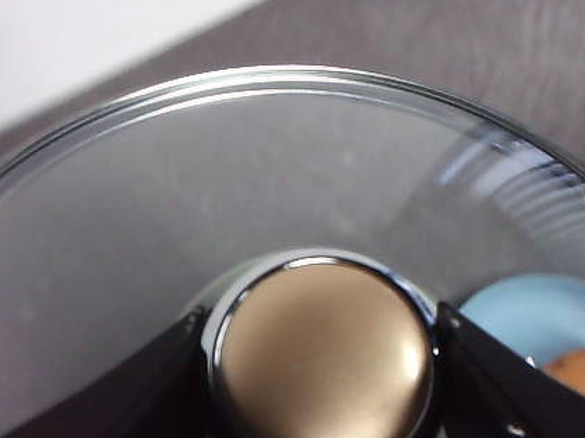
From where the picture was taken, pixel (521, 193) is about 226 millimeters away.
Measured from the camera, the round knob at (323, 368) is 102 millimeters away.
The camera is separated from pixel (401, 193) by 478 millimeters.
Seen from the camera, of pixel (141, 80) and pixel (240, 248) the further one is pixel (141, 80).
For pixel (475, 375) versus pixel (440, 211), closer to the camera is pixel (475, 375).
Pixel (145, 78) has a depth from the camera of 749 millimeters.
